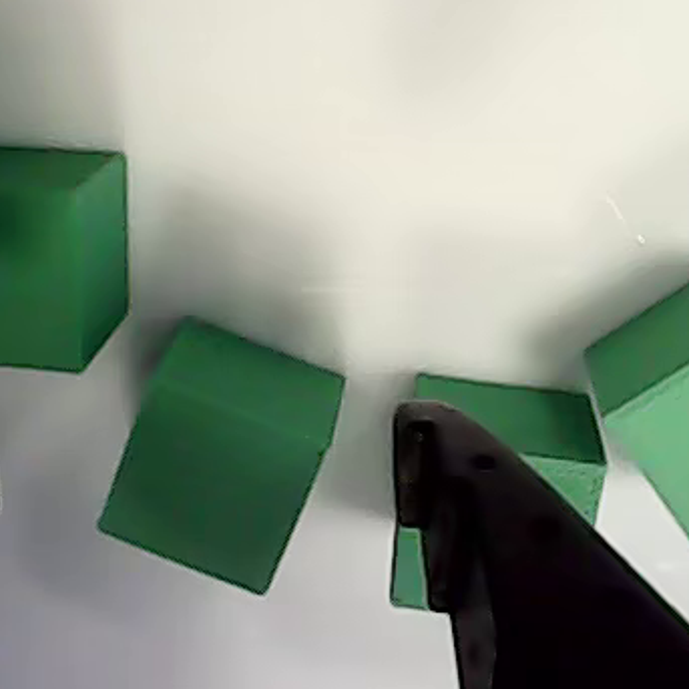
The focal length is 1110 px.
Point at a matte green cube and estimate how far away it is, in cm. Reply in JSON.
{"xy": [234, 430], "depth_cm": 12.1}
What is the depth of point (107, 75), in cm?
13.0
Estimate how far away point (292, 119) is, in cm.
12.8
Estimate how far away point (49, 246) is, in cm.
11.6
